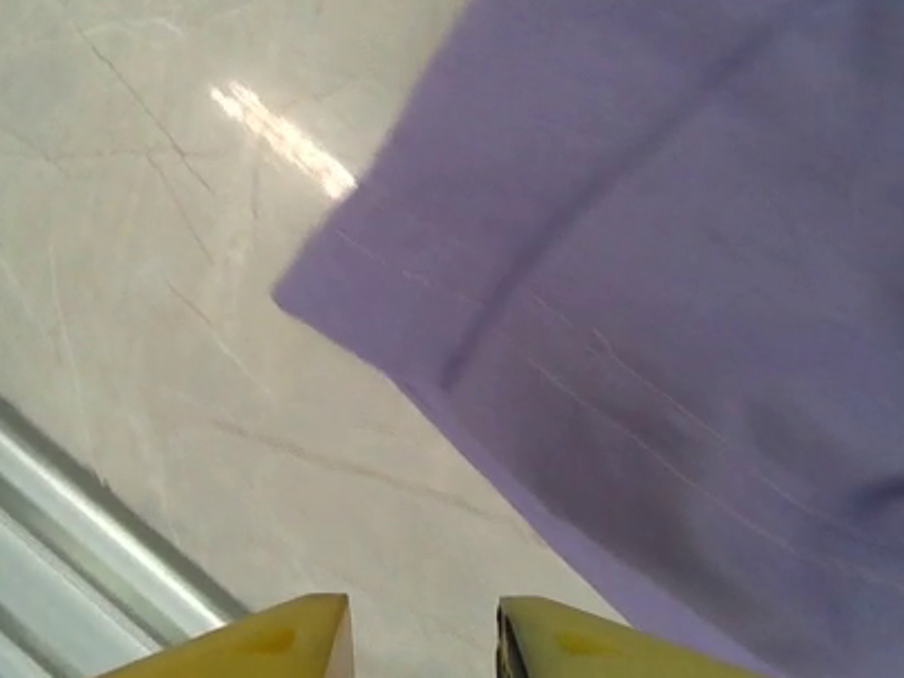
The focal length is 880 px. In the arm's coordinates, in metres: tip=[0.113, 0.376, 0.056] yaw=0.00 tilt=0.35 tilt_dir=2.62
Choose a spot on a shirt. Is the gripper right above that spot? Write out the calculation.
Shirt: pixel (779, 173)
Where the gripper would land: (513, 454)
Error right in the image ≈ 0.034 m
Error up in the image ≈ 0.045 m
Image right, in the arm's axes = (cos(yaw), sin(yaw)) = (cos(0.00), sin(0.00)) = (1.000, 0.000)
Image up, in the arm's axes = (-sin(yaw), cos(yaw)) = (0.000, 1.000)
Move = error right · image right + error up · image up = 0.034 · (1.000, 0.000) + 0.045 · (0.000, 1.000) = (0.034, 0.045) m
Goal = tip + move = (0.113, 0.376) + (0.034, 0.045) = (0.147, 0.421) m
Length of the move = √(0.034² + 0.045²) = 0.056 m
Lined up (within 0.02 m)? 0.056 ≥ 0.02, so no
